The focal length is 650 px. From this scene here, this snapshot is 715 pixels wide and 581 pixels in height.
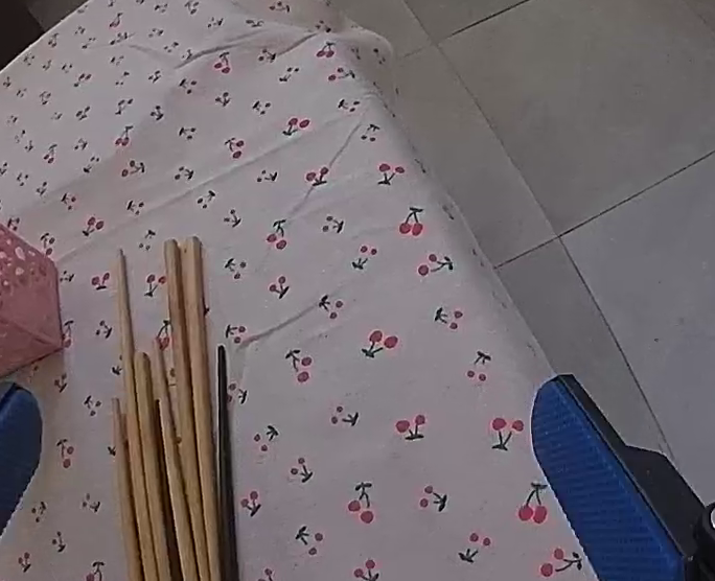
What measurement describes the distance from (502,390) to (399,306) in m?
0.067

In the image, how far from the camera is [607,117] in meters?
0.615

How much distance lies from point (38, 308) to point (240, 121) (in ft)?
0.582

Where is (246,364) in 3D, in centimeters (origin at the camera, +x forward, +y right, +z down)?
(33.0, -5.7, 3.9)

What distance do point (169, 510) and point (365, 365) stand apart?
12.4 centimetres

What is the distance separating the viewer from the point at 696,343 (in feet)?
1.653

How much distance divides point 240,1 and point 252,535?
41.2 cm

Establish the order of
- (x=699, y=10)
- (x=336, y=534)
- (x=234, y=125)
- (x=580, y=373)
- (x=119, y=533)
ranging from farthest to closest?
(x=699, y=10)
(x=580, y=373)
(x=234, y=125)
(x=119, y=533)
(x=336, y=534)

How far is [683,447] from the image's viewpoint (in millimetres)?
476

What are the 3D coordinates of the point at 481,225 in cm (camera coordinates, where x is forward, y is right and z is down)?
(61.5, 12.0, -6.1)

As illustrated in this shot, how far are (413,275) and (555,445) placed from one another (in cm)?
21.6

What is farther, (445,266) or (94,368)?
(94,368)

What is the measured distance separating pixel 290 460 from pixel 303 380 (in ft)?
0.133

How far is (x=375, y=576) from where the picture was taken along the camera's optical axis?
266 mm

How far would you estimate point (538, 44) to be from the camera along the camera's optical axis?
681mm

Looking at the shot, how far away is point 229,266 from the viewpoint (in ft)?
1.173

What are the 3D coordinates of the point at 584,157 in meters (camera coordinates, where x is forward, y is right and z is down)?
(0.607, 0.229, -0.127)

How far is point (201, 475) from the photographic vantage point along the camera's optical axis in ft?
1.004

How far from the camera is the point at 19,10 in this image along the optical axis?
0.945m

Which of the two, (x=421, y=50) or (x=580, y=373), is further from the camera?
(x=421, y=50)

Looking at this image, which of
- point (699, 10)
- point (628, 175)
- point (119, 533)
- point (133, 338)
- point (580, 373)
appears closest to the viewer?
point (119, 533)

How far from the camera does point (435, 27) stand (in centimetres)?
73.7

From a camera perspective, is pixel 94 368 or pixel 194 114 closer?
pixel 94 368
